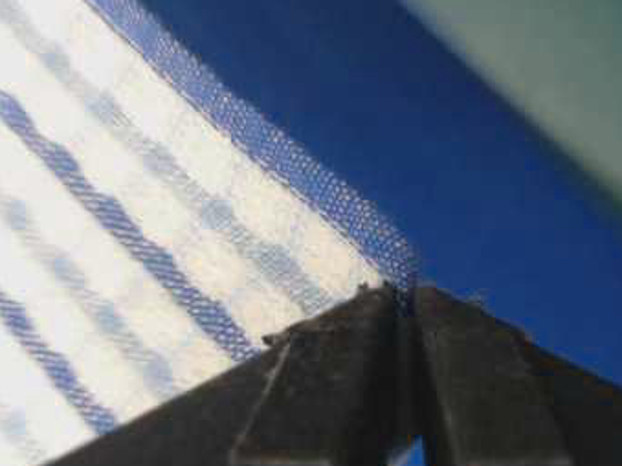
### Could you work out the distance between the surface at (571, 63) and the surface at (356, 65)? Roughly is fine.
Roughly 2 inches.

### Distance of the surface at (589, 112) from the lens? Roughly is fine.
Roughly 10 inches.

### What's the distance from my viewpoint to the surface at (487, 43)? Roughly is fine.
Roughly 10 inches.

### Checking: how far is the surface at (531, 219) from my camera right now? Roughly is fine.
Roughly 10 inches.

